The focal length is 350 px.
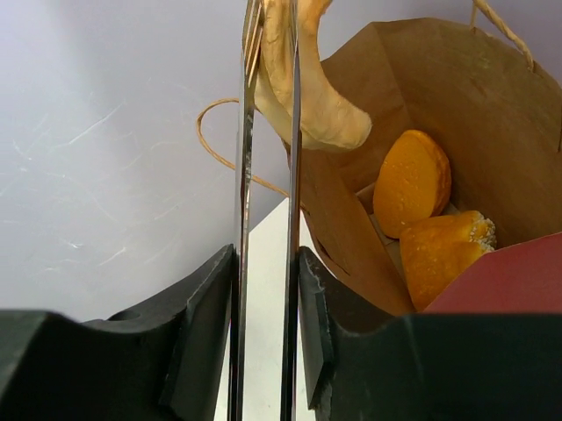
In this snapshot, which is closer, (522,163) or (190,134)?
(522,163)

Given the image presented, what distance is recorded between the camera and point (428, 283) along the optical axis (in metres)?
0.341

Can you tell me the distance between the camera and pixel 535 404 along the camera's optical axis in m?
0.029

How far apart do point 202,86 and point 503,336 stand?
0.620 metres

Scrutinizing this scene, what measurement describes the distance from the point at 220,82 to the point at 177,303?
0.577 metres

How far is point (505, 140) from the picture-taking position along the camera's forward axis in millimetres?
288

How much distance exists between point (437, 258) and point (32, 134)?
568 mm

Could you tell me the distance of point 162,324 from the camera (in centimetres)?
6.3

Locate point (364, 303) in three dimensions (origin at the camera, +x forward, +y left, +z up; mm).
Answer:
(85, -21, -22)

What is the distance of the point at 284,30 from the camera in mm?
149

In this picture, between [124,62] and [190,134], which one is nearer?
[124,62]

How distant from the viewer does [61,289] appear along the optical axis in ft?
2.001

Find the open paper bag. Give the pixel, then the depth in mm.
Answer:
(421,79), 364 mm

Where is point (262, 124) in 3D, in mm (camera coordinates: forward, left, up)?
(666, 37, 176)

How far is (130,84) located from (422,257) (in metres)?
0.489

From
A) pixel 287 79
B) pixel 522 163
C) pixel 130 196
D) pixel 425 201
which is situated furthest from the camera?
pixel 130 196

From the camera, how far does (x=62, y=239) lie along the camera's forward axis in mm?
577

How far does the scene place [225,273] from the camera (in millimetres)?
121
